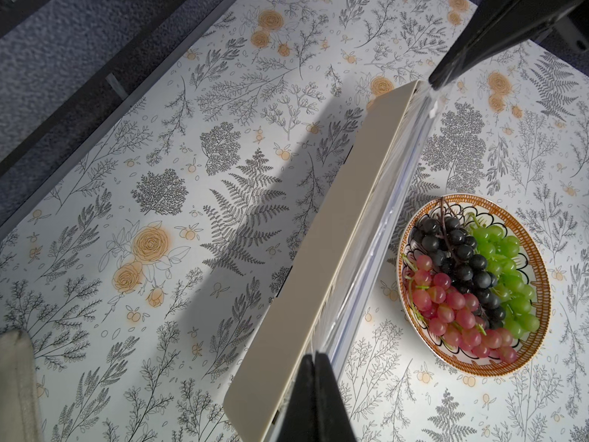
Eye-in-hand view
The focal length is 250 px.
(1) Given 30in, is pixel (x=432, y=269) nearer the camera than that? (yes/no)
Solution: Yes.
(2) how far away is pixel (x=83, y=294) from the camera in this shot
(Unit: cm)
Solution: Around 29.3cm.
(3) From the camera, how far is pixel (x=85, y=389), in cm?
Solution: Around 27.2cm.
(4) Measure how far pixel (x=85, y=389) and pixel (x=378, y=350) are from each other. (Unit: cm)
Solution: Around 31.4cm.
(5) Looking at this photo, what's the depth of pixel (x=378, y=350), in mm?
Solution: Around 300mm.
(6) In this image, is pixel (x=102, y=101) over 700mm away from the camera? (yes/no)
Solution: No.
